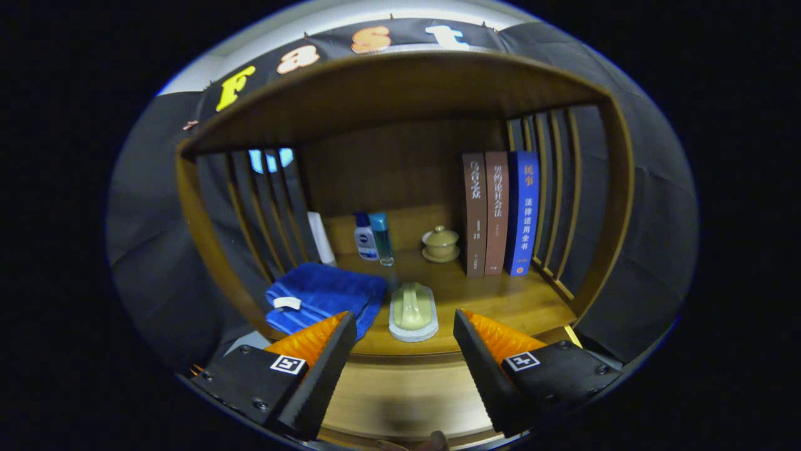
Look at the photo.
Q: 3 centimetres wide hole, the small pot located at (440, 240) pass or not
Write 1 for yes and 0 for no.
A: 0
